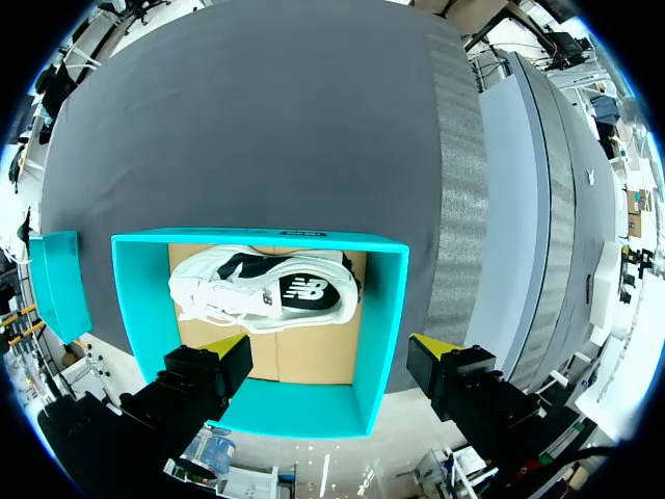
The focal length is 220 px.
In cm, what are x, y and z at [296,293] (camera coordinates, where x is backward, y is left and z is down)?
(-28.2, 4.5, 5.1)

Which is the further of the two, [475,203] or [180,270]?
[475,203]

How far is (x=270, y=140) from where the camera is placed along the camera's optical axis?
309mm

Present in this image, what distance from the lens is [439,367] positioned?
7.6 centimetres

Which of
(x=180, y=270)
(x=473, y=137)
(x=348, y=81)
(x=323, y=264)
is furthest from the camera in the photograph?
(x=473, y=137)

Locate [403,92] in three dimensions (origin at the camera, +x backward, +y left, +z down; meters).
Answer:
(-0.306, -0.134, -0.299)

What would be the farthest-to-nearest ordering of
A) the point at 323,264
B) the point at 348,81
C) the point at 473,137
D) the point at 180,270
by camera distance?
the point at 473,137 → the point at 348,81 → the point at 180,270 → the point at 323,264

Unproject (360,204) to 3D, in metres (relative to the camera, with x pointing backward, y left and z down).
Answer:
(-0.335, -0.045, -0.079)

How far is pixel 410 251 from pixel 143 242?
0.438 metres

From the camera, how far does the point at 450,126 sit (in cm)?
32.1

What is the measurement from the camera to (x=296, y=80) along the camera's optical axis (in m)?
0.292

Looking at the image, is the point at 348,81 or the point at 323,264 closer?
the point at 323,264

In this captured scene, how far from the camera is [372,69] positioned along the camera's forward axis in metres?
0.295

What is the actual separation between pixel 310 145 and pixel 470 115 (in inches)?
13.46

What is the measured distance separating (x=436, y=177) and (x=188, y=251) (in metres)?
0.449

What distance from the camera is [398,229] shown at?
0.345m

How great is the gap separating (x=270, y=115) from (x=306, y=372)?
1.507 feet

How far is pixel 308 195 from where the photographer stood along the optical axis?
1.075 ft

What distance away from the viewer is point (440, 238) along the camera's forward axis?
1.160 feet

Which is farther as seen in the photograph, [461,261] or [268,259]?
[461,261]

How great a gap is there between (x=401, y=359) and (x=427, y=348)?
34.4 cm

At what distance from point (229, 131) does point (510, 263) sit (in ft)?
2.601

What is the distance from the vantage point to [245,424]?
25.1 cm
